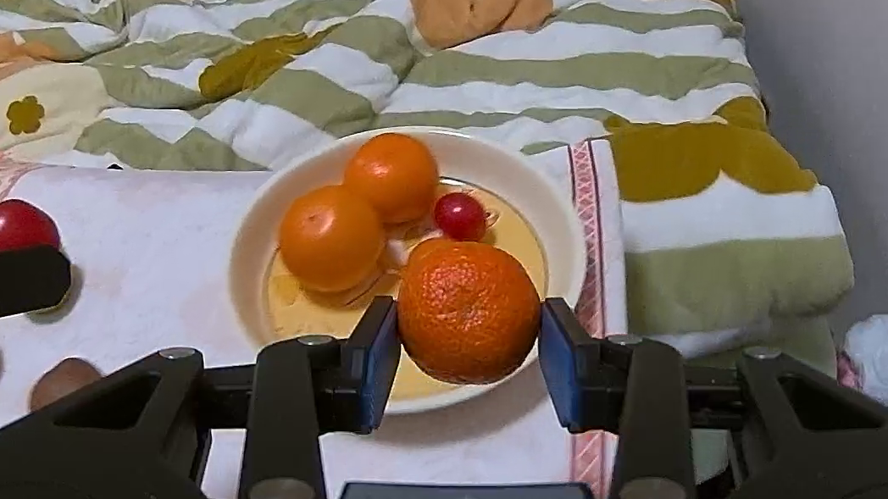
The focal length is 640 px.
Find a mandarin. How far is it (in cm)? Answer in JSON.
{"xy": [469, 313], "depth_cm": 12.8}
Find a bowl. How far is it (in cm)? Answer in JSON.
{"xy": [253, 252], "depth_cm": 35.2}
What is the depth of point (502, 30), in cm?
91.5
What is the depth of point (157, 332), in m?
0.331
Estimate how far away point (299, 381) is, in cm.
8.6
